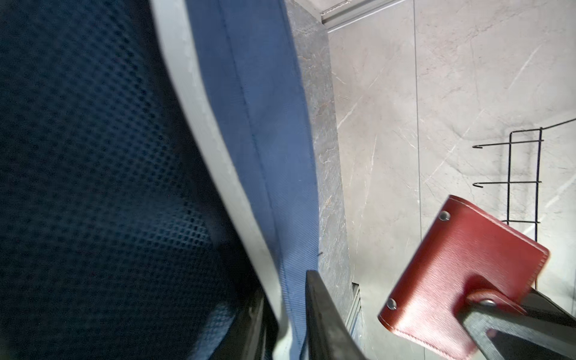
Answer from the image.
<question>How far does pixel x=397, y=219 lie from the point of view of this shot?</question>
<answer>0.557 metres</answer>
<question>How much more distant from the viewpoint is pixel x=483, y=135 than pixel x=393, y=292?</question>
<answer>0.268 metres</answer>
<question>Depth of pixel x=353, y=24 from the viewer?</question>
<answer>0.518 metres</answer>
<question>Seen from the camera, which is farther off, pixel x=277, y=335 or pixel x=435, y=87?</question>
<answer>pixel x=435, y=87</answer>
<question>Need depth of pixel x=520, y=132 from the camera.</question>
<answer>0.399 metres</answer>
<question>How far apart, point to point, are pixel x=397, y=219 and pixel x=435, y=87?</question>
<answer>0.320 metres</answer>
